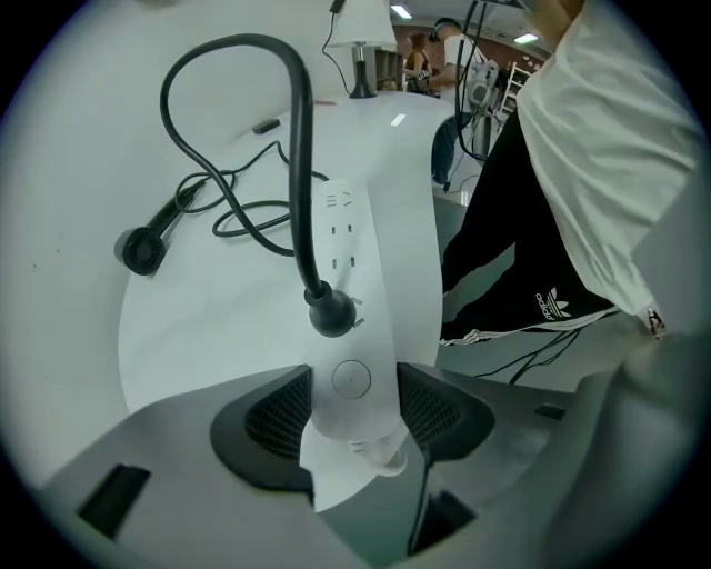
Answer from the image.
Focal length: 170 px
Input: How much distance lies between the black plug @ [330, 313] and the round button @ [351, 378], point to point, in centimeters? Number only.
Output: 3.9
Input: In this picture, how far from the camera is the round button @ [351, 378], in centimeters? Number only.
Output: 8.8
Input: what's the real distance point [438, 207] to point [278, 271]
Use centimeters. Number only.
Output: 134.1
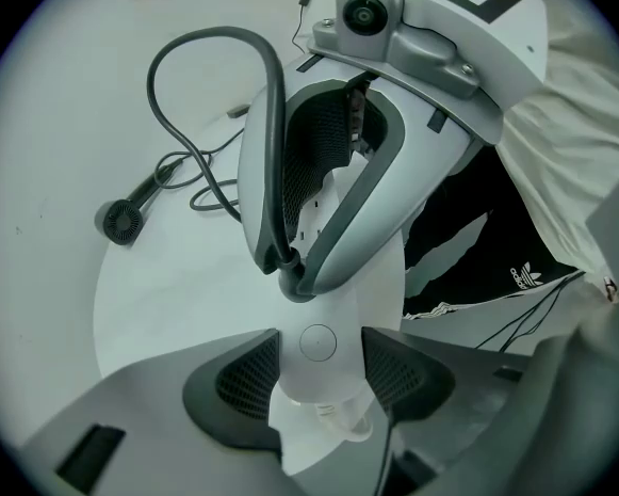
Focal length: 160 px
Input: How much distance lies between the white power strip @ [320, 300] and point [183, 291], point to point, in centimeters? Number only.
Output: 18.2
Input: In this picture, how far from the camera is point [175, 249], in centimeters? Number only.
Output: 19.0
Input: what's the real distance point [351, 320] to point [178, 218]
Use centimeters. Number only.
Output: 27.3
